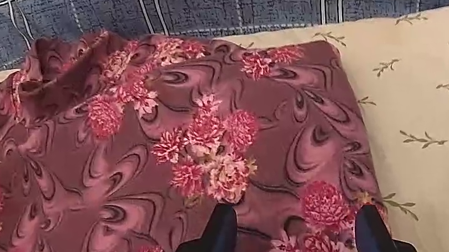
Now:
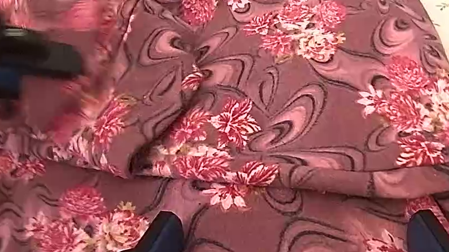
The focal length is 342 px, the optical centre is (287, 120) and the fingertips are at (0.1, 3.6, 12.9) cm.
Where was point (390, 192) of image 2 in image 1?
out of view
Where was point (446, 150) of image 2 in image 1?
out of view
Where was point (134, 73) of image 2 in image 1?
[48, 217]
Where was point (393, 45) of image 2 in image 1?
[309, 168]
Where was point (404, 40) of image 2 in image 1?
[323, 159]
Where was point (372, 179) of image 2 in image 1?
out of view
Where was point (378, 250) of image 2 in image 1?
out of view
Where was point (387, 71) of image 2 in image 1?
[301, 208]
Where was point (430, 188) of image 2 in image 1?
out of view
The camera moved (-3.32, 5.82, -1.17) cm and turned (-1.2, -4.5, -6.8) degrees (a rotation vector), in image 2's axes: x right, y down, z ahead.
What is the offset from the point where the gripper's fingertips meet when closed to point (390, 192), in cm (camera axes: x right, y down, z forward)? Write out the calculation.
In image 1: out of view, so can't triangulate
Depth: about 11.8 cm
Right of the camera: about 3.7 cm
Down from the camera: about 2.6 cm
From the fingertips = (right, down, depth) - fingertips = (3.7, 2.6, 11.8) - (0.1, 3.6, 12.9) = (3.6, -1.0, -1.1) cm
If I closed now, would that point be between the fingertips? maybe
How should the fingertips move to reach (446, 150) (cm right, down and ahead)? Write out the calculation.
In image 1: out of view, so can't triangulate
Depth: about 12.5 cm
Right of the camera: about 6.3 cm
Down from the camera: about 1.2 cm
From the fingertips = (right, down, depth) - fingertips = (6.3, 1.2, 12.5) - (0.1, 3.6, 12.9) = (6.2, -2.4, -0.4) cm
If I closed now, would that point be between the fingertips? no
